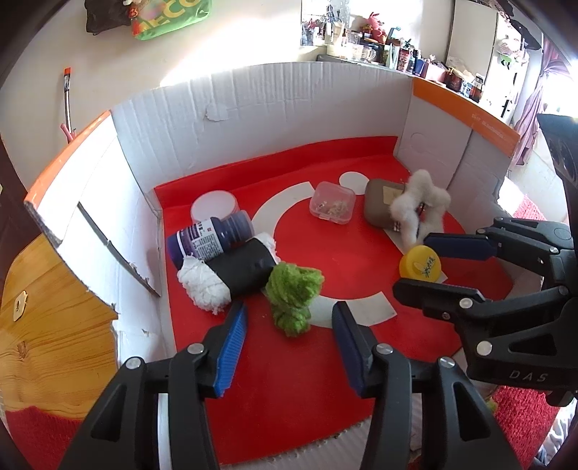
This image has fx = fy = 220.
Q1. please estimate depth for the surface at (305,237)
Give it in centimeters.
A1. 16.0 centimeters

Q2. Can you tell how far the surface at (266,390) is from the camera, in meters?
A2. 0.099 meters

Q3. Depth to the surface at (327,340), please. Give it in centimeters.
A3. 11.7 centimeters

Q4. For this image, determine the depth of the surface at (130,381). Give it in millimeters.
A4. 52 millimeters

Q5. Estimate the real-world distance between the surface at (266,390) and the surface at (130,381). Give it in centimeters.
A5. 6.9 centimeters

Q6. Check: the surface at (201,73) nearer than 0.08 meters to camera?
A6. no

